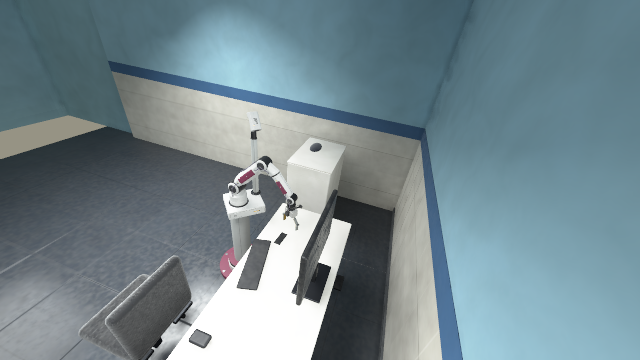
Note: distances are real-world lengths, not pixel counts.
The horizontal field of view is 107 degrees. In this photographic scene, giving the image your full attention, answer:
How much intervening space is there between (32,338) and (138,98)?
355.0 cm

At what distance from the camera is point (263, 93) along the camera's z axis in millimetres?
3343

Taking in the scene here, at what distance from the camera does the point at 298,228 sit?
82.86 inches

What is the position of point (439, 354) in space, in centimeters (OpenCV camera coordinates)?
(51.6, 75.4, 103.7)

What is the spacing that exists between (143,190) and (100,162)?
116.7 cm

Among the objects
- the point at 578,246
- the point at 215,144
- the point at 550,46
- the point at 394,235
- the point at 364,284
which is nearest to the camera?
the point at 578,246

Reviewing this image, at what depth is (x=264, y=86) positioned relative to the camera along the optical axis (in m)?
3.286

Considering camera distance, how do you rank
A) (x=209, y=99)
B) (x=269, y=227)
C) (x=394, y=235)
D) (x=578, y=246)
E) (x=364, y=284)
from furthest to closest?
(x=209, y=99) > (x=394, y=235) > (x=364, y=284) > (x=269, y=227) > (x=578, y=246)

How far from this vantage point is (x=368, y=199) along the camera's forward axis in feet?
12.113

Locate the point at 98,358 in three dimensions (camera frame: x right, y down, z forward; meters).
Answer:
(-1.653, 1.332, 1.792)

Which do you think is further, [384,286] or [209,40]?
[209,40]

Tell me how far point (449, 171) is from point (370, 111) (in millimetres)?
1668

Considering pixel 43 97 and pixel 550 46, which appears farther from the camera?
pixel 43 97

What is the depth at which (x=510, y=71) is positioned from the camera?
3.631 ft

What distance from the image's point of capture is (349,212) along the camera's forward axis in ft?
11.559

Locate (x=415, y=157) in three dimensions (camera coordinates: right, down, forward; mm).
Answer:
(1214, -286, 3053)

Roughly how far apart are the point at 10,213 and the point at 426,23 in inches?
200.14

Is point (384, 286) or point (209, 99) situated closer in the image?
point (384, 286)

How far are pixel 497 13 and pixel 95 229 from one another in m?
4.200

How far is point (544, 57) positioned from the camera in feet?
2.859

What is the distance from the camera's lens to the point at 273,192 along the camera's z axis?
12.154ft

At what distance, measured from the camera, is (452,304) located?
1.034 m

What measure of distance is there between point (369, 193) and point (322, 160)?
122.9 cm
